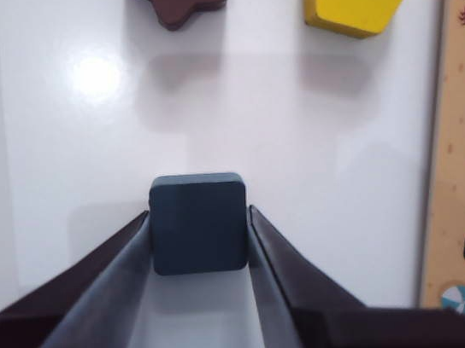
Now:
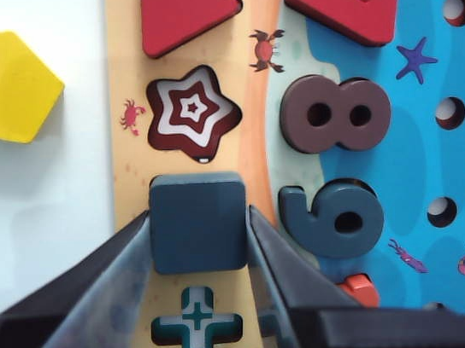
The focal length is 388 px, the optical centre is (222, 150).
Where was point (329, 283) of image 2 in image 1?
on the gripper
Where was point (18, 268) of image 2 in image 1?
[338, 164]
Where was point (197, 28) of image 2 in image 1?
out of view
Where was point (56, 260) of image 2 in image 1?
[372, 161]
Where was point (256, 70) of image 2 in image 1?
out of view
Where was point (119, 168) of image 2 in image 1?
[451, 67]
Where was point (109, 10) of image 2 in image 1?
out of view
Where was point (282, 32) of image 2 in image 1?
out of view
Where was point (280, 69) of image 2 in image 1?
out of view
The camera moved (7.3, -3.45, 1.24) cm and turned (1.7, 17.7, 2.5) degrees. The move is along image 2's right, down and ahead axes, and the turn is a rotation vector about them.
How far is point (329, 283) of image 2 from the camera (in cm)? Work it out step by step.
Same point in image 1: it moves with the camera, so can't triangulate
Estimated depth ≈ 7.0 cm
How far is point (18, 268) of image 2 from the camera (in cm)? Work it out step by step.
Same point in image 1: (338, 164)
Lens distortion: small
Corrected for the turn = (338, 164) rotated by (-1.7, -17.7, -2.5) degrees = (216, 172)
Parallax in x = 216 − 18 = 198 px
Pixels from centre = 216 − 222 = -6 px
Depth = (focal length × move right − pixels from centre × move ahead) ÷ parallax = (388 × 7.3 − (-6) × 1.24) ÷ 198 = (2832.4 − (-7.44)) ÷ 198 = 2839.84 ÷ 198 = 14.3 cm
